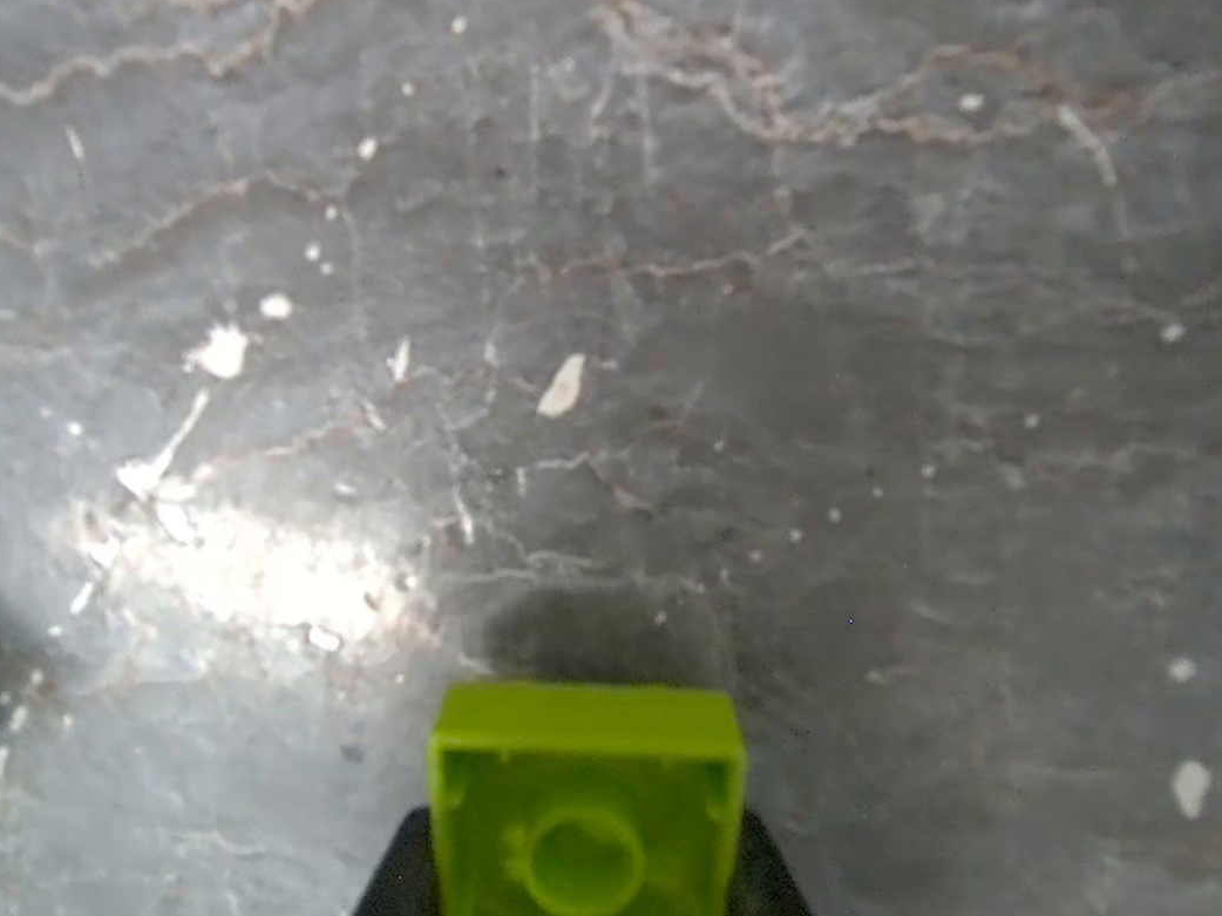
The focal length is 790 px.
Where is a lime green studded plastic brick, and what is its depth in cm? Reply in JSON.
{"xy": [586, 782], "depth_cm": 7.9}
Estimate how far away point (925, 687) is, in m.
0.090
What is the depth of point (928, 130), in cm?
7.6
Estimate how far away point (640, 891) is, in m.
0.080
